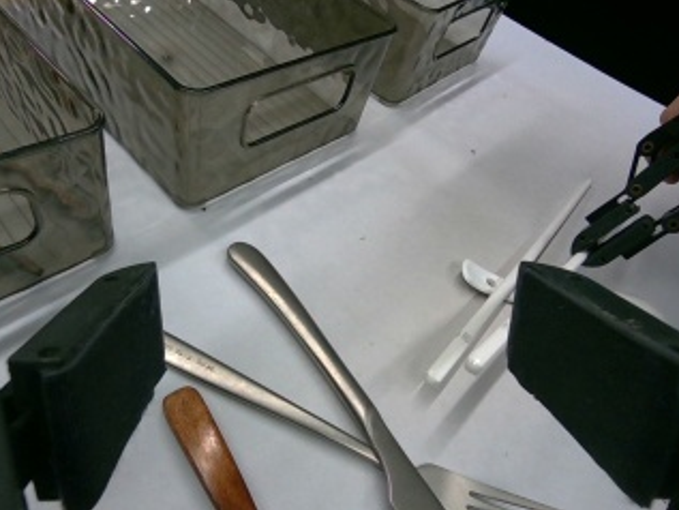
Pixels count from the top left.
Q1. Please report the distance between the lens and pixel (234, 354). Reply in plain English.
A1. The distance between the lens and pixel (234, 354) is 8.2 in.

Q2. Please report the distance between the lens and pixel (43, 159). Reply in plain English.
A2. The distance between the lens and pixel (43, 159) is 6.2 in.

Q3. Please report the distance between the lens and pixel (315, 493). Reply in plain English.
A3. The distance between the lens and pixel (315, 493) is 7.2 in.

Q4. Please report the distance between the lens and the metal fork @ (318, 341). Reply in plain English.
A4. The distance between the lens and the metal fork @ (318, 341) is 8.6 in.

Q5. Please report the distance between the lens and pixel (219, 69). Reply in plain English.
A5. The distance between the lens and pixel (219, 69) is 13.2 in.

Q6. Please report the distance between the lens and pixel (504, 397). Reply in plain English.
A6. The distance between the lens and pixel (504, 397) is 9.3 in.

